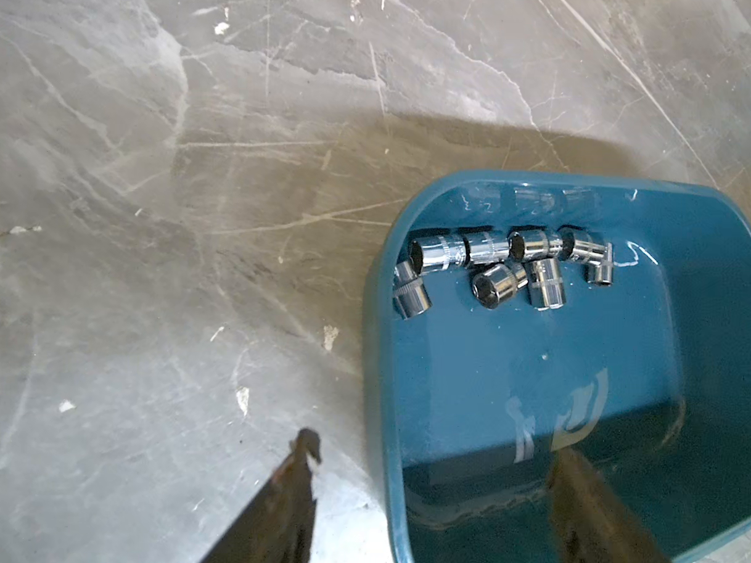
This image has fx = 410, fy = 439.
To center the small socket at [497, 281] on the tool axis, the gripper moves 1.4 in to the right and 1.1 in down.
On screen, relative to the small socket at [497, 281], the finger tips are lower.
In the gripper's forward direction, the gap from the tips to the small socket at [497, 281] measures 4.9 in.
